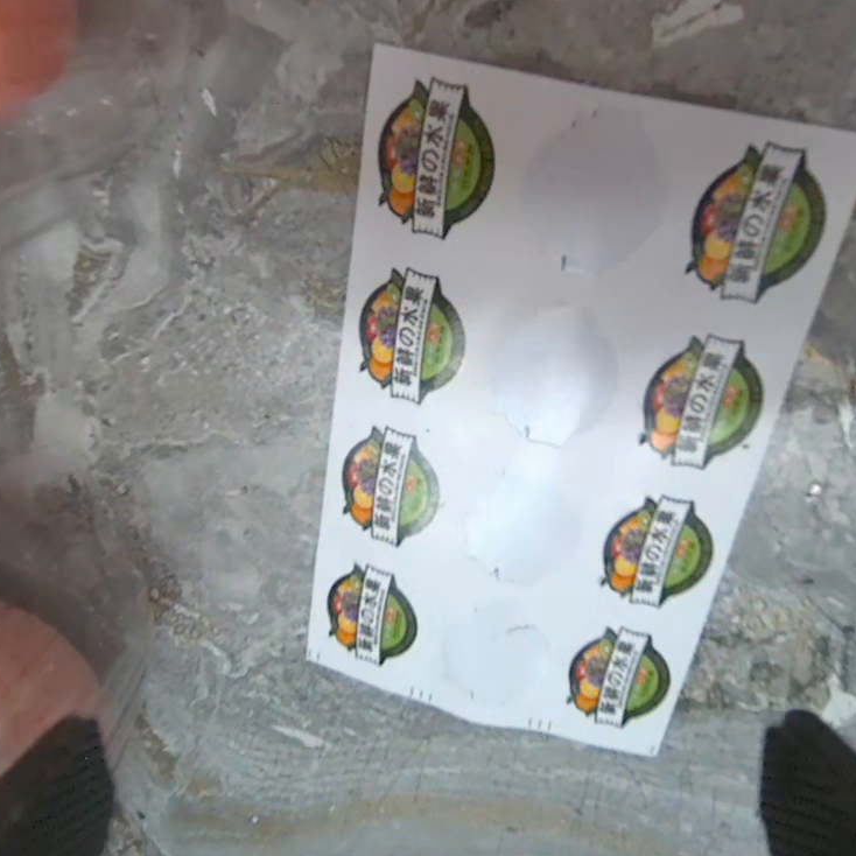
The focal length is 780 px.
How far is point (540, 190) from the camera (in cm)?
12.2
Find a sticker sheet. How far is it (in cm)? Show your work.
Position in the image: (576, 404)
Endpoints: (507, 726), (623, 94)
Size in pixels = sqrt((623 - 507)^2 + (726 - 94)^2) = 643 px
True size: about 12.0 cm
Distance from the camera = focal length * true size / size in pixels = 780 * 12.0 / 643 = 14.6 cm
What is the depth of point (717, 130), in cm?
11.4
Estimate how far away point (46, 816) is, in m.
0.081
